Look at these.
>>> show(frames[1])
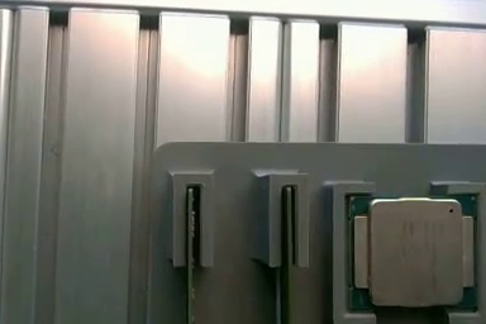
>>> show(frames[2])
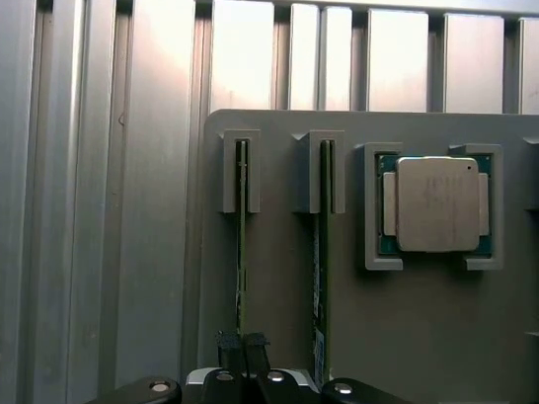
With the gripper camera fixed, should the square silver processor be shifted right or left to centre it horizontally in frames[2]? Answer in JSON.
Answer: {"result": "left"}
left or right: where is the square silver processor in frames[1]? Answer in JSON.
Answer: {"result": "right"}
